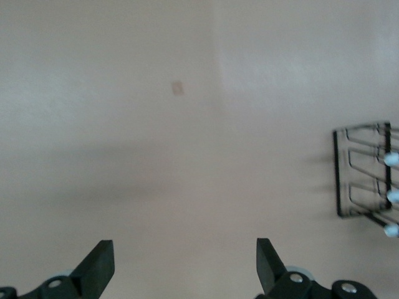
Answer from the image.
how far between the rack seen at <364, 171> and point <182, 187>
44.7 centimeters.
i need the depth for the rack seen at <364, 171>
58.8 centimeters.
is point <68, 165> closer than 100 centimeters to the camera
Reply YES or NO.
YES.
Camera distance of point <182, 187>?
57.4 centimeters.
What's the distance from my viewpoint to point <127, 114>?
54.1 centimeters.
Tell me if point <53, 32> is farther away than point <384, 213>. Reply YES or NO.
NO.
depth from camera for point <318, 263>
61.7 centimeters.
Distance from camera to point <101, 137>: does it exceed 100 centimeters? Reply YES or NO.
NO.
